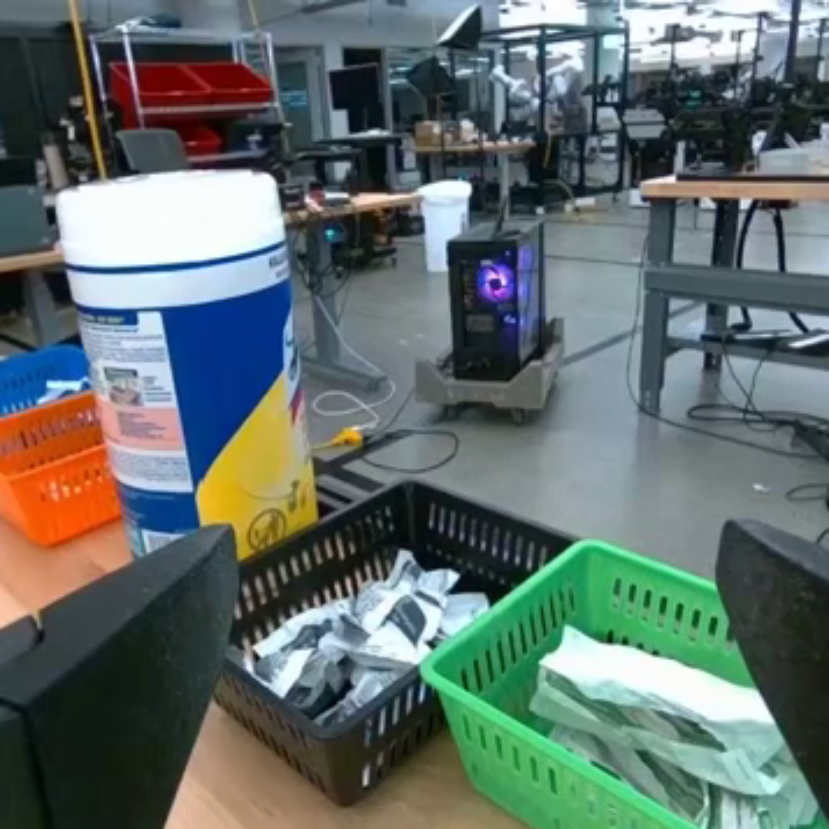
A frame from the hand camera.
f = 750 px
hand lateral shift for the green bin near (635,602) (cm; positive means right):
9
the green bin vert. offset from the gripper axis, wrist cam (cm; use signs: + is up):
-13
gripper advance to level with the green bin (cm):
17
